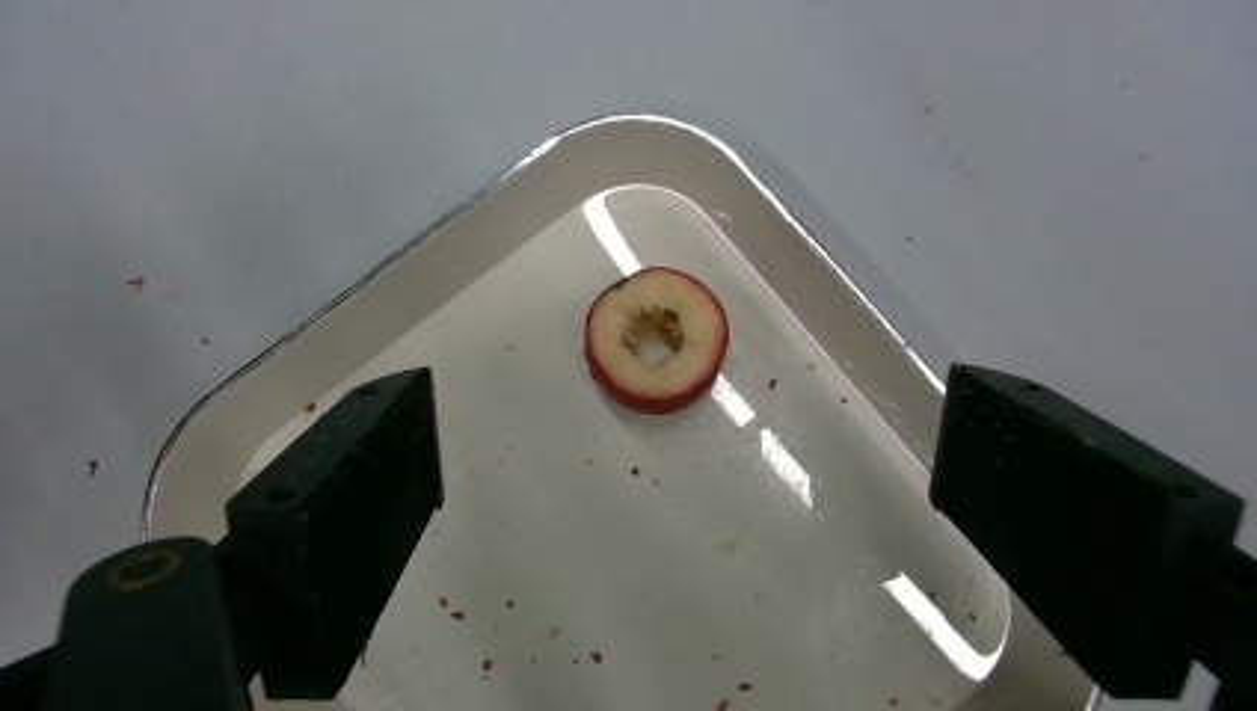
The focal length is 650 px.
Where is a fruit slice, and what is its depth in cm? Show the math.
Location: (656, 327)
Opposite edges: (596, 381), (716, 301)
Apparent size = √((716 - 596)² + (381 - 301)²) = 144 px
Actual size ≈ 2.9 cm
Distance = focal length × actual size / apparent size = 650 × 2.9 / 144 = 13.1 cm
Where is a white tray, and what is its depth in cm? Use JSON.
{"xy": [701, 558], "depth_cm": 13.5}
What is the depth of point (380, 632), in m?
0.140
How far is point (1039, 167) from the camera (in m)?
0.147
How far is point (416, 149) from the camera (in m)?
0.166
